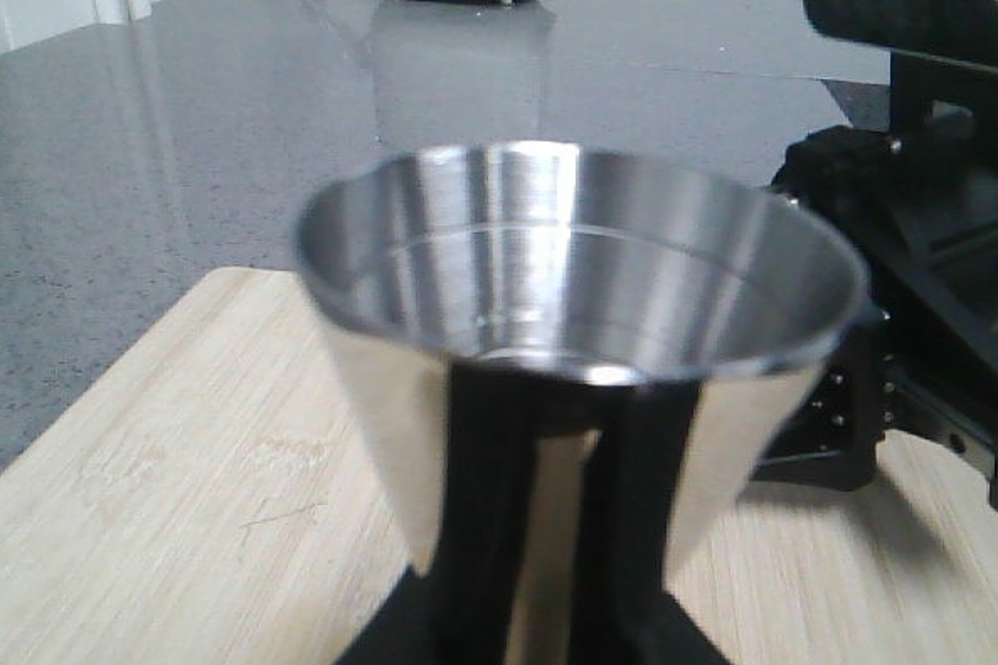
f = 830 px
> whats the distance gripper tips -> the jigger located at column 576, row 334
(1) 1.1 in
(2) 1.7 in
2
